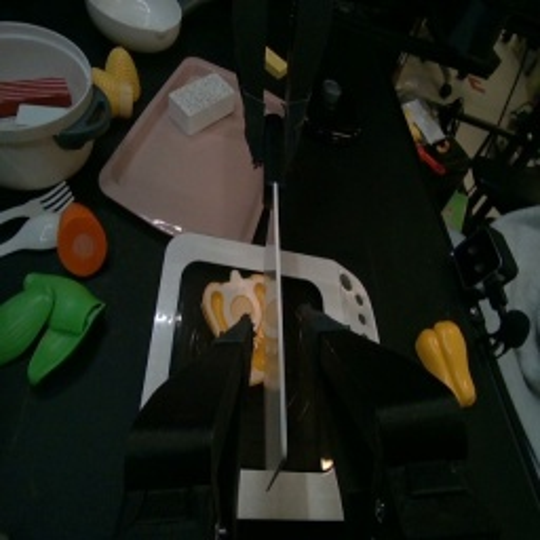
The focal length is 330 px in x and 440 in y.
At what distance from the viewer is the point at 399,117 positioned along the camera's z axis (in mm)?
491

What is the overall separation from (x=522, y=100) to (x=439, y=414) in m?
3.465

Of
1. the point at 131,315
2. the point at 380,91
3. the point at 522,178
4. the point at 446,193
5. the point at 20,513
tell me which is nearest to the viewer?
the point at 20,513

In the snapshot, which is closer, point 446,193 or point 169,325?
point 169,325

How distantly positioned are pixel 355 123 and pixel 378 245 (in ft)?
0.483

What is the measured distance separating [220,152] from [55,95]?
0.492 ft

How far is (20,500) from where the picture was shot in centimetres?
18.8

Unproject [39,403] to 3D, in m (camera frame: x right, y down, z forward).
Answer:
(-0.150, 0.064, 0.211)

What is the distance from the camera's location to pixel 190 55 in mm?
422

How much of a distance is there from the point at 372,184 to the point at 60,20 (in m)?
0.404

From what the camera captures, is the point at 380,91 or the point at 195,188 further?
the point at 380,91

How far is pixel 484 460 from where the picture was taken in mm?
274

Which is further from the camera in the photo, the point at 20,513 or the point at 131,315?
the point at 131,315

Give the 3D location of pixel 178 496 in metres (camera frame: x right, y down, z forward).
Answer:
(-0.019, 0.035, 0.069)

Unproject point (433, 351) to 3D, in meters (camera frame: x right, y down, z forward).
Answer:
(0.145, 0.053, 0.293)

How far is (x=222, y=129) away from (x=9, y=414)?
10.74 inches

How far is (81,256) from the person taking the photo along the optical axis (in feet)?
0.804

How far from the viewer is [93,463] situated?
0.204m

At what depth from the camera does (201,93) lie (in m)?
0.358

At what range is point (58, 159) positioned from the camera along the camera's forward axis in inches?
10.28

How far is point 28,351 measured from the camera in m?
0.223

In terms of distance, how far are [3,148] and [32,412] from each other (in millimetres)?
143

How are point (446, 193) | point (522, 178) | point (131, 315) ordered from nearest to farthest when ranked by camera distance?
1. point (131, 315)
2. point (522, 178)
3. point (446, 193)
